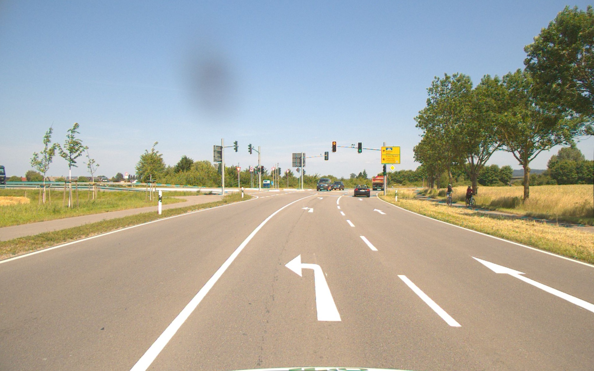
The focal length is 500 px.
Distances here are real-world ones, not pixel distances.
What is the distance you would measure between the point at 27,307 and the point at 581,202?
28.6 meters

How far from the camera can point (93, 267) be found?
28.6ft

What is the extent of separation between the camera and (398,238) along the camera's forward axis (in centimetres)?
1378

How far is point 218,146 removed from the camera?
5679cm

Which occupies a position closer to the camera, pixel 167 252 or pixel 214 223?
pixel 167 252

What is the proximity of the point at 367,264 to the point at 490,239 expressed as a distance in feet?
20.3

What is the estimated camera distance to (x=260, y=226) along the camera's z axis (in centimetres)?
1680

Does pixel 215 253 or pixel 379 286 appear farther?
pixel 215 253

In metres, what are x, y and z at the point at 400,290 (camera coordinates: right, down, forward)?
(1.42, 1.49, 7.23)

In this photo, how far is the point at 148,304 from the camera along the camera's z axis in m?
6.23

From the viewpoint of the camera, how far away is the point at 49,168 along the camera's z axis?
127 ft

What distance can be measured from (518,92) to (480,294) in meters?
31.5

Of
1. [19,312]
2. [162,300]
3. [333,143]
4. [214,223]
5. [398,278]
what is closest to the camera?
[19,312]

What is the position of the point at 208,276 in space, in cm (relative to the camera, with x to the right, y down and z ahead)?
(-149, 144, 800)

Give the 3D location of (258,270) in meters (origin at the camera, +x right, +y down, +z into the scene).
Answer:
(-0.75, 1.45, 8.58)

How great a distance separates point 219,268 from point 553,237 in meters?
9.94

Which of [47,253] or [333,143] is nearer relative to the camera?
[47,253]

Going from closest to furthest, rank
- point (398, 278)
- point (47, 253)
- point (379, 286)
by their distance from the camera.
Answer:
point (379, 286), point (398, 278), point (47, 253)

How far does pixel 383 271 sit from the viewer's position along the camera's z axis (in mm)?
8769

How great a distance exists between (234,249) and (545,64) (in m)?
19.8

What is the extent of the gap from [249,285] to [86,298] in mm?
2217

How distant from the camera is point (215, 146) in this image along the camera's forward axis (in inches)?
2210

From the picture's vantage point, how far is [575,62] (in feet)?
72.6
